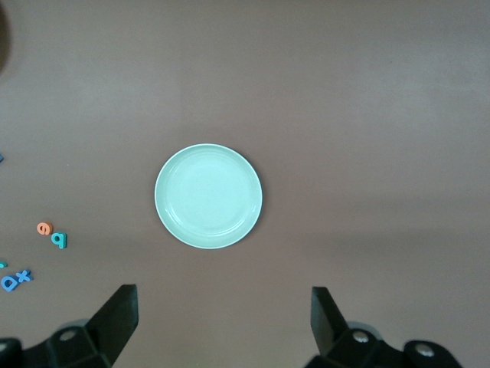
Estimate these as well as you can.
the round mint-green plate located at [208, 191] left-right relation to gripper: left
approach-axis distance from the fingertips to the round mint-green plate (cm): 40.0
